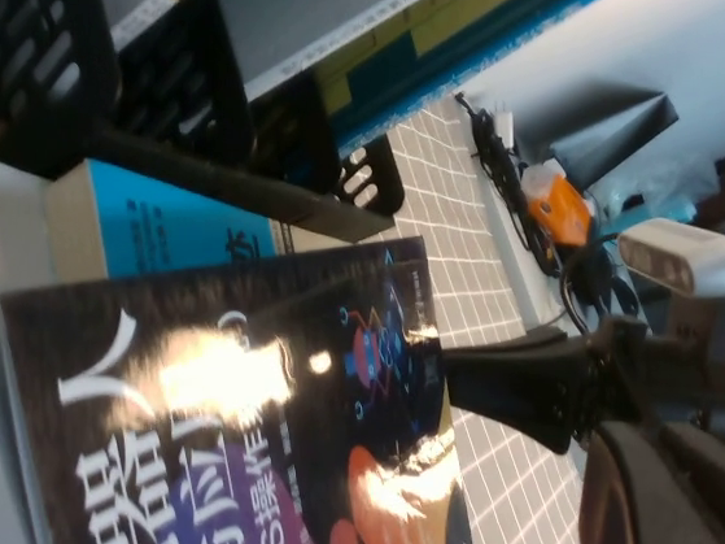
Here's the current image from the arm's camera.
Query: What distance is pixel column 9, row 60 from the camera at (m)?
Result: Approximately 0.282 m.
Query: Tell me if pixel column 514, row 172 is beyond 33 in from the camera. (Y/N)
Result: Y
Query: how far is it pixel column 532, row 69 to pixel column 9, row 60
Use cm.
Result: Close to 93.1 cm.
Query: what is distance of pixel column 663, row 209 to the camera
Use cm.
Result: It's 164.9 cm away.
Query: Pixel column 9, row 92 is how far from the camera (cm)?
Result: Estimated at 28.0 cm.
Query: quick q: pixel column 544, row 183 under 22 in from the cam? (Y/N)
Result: N
